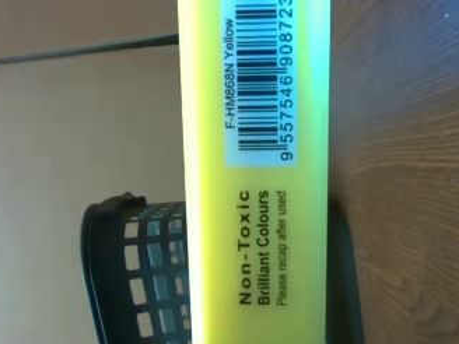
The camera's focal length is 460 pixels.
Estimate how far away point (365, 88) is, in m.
0.38
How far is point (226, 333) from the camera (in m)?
0.08
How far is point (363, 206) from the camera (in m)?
0.44
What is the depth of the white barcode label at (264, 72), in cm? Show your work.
Actual size ~ 1.2 cm
Endpoints: (223, 72), (295, 72)
Size in the image = 295 - 223 = 72 px
Depth = focal length * actual size / size in the image = 460 * 1.2 / 72 = 7.7 cm
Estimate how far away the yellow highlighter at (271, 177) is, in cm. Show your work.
Actual size ~ 2.4 cm
Endpoints: (186, 177), (326, 177)
Size in the image = 326 - 186 = 140 px
Depth = focal length * actual size / size in the image = 460 * 2.4 / 140 = 7.9 cm
